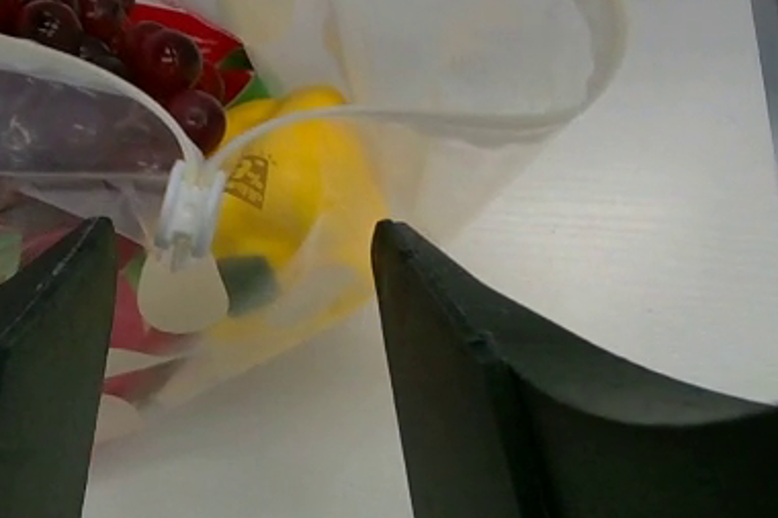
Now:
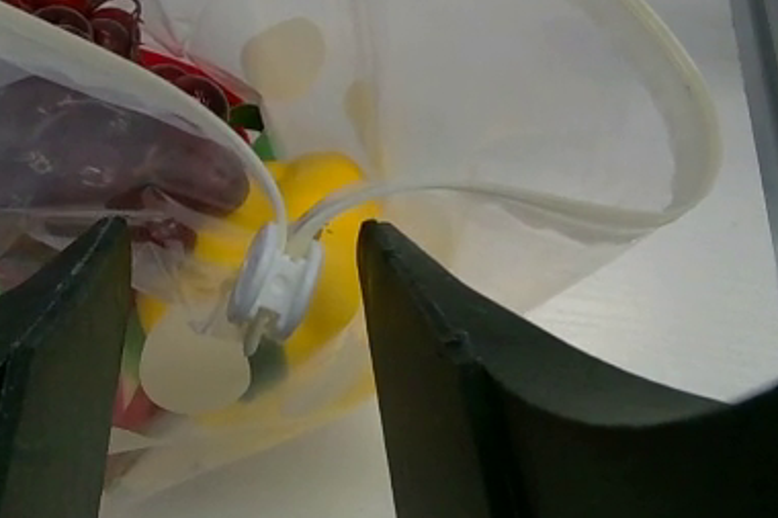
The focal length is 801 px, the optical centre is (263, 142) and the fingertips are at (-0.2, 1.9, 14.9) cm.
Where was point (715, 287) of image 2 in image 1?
[714, 181]
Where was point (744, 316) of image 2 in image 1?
[741, 207]
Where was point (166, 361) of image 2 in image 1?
[159, 297]
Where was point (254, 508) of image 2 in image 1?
[267, 414]
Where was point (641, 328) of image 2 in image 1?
[639, 226]
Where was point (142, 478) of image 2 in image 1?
[171, 391]
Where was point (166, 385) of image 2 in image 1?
[163, 316]
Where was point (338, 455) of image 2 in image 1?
[339, 360]
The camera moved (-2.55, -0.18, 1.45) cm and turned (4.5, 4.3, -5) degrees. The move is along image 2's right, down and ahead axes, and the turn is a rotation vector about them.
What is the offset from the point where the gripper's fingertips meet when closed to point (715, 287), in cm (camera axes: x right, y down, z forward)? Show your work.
Match in image 1: (714, 181)
Lens distortion: small
Corrected for the turn = (714, 181) rotated by (-4.5, -4.3, 5) degrees = (634, 277)
Shift in x = 634 - 715 = -81 px
Pixels from centre = 634 - 263 = 371 px
Depth = (focal length * move right - pixels from centre * move ahead) / shift = (801 * (-2.55) - 371 * 1.45) / (-81) = (-2042.55 - 537.95) / (-81) = -2580.5 / (-81) = 31.9 cm
Right of the camera ~ 18.2 cm
Down from the camera ~ 5.8 cm
Offset = (right, down, depth) - fingertips = (18.2, 5.8, 31.9) - (-0.2, 1.9, 14.9) = (18.4, 3.9, 17.0) cm
If I closed now, would that point be between the fingertips? no
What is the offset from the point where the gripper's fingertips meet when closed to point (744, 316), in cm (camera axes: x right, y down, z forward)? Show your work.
Match in image 1: (741, 207)
Lens distortion: small
Corrected for the turn = (741, 207) rotated by (-4.5, -4.3, 5) degrees = (658, 305)
Shift in x = 658 - 744 = -86 px
Pixels from centre = 658 - 263 = 395 px
Depth = (focal length * move right - pixels from centre * move ahead) / shift = (801 * (-2.55) - 395 * 1.45) / (-86) = (-2042.55 - 572.75) / (-86) = -2615.3 / (-86) = 30.4 cm
Right of the camera ~ 18.5 cm
Down from the camera ~ 6.7 cm
Offset = (right, down, depth) - fingertips = (18.5, 6.7, 30.4) - (-0.2, 1.9, 14.9) = (18.7, 4.8, 15.5) cm
If I closed now, would that point be between the fingertips? no
